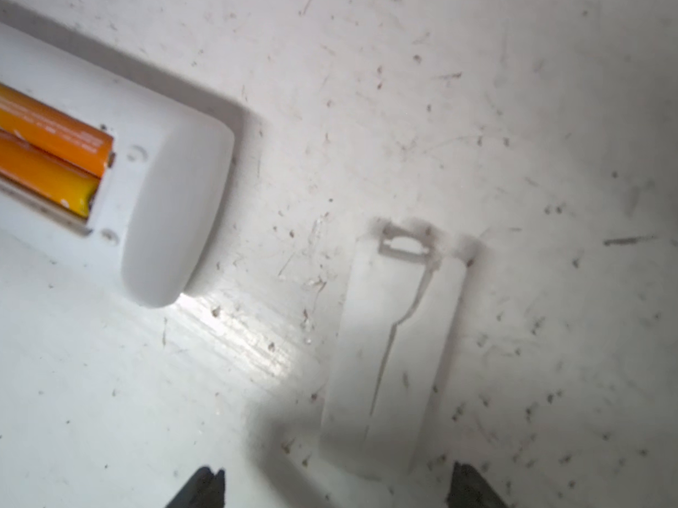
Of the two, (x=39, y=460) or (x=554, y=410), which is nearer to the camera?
(x=554, y=410)

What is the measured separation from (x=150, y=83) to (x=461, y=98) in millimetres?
85

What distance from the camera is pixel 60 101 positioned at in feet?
0.31

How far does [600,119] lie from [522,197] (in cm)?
2.4

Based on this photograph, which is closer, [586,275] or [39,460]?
[586,275]

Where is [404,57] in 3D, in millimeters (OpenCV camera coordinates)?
(16, -46, 95)

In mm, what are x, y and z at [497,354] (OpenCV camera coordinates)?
(41, 25, 95)

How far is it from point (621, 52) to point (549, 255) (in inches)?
1.84

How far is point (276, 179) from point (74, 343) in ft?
0.26

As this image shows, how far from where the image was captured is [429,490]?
100 millimetres

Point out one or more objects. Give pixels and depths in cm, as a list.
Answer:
- batteries (32,147): 9.8 cm
- small white battery cover (393,359): 10.0 cm
- remote control (163,205): 9.1 cm

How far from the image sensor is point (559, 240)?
92 millimetres

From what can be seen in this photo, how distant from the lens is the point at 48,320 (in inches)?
4.53

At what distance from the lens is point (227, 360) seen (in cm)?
10.7

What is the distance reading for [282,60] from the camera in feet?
0.33

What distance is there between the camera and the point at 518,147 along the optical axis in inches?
3.65

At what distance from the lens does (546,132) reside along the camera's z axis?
0.09 m
